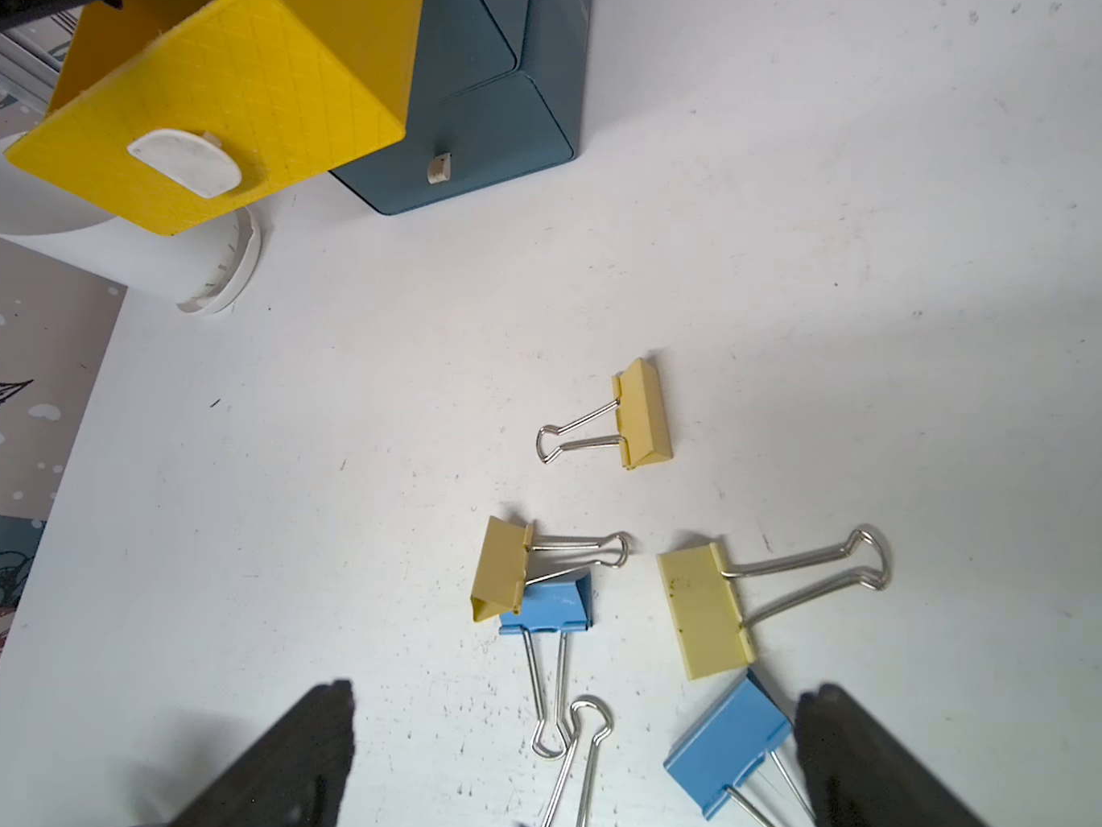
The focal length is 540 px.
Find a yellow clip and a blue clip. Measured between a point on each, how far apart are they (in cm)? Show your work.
Yellow clip: at (640, 438), depth ≈ 28.9 cm
Blue clip: at (741, 730), depth ≈ 22.4 cm
Offset in the image plane ≈ 11.4 cm
Depth offset = 28.9 - 22.4 = 6.5 cm
Straight-line distance = √(offset in the image plane² + depth offset²) = √(11.4² + 6.5²) = 13.1 cm
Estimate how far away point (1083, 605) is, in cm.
20.1
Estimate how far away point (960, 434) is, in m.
0.235
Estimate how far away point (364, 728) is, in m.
0.320
